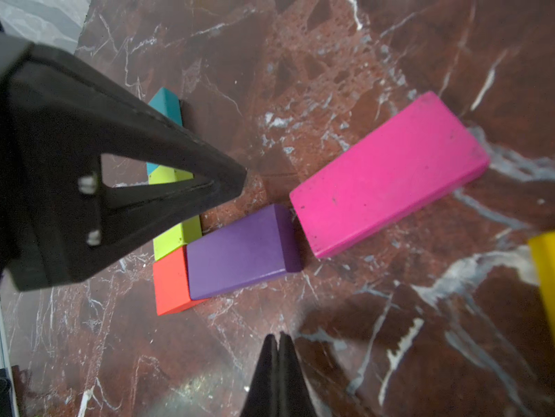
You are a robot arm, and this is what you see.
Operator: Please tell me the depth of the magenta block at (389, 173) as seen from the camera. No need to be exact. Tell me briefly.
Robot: In this image, the depth of the magenta block at (389, 173) is roughly 0.08 m.
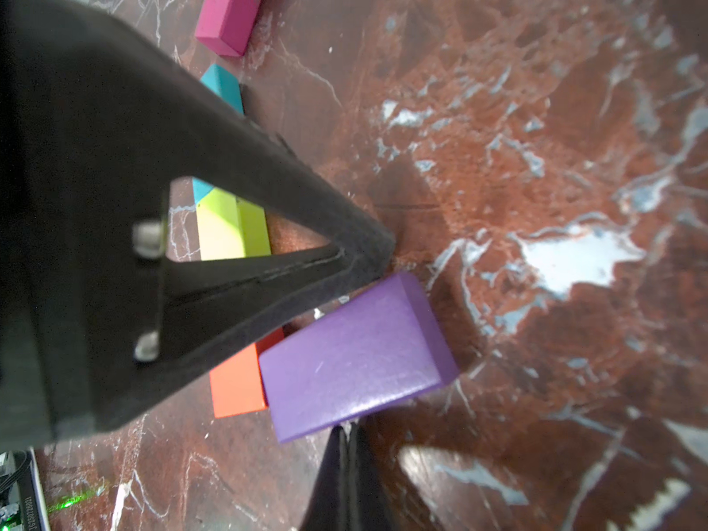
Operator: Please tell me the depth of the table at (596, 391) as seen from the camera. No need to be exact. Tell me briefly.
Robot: In this image, the depth of the table at (596, 391) is roughly 0.07 m.
